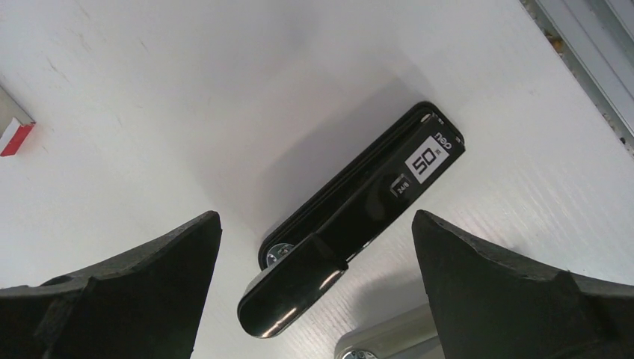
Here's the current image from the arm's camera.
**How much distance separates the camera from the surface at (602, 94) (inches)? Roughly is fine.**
~7 in

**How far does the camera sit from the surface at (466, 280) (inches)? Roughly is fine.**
~4 in

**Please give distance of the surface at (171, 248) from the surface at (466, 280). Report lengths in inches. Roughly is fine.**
~4 in

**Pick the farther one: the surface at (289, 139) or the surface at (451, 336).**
The surface at (289, 139)

